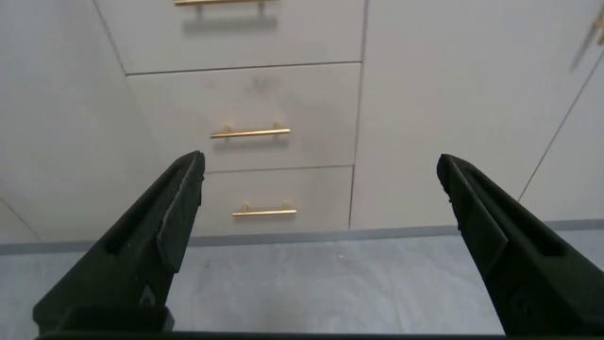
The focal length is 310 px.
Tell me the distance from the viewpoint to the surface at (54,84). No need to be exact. Roughly 49 cm
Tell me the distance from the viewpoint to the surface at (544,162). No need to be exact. Roughly 65 cm
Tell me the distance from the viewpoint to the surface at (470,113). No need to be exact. Roughly 55 cm
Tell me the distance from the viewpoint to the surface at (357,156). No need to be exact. Roughly 61 cm
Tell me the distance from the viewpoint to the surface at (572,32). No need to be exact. Roughly 46 cm
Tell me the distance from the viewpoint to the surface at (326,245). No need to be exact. Roughly 83 cm
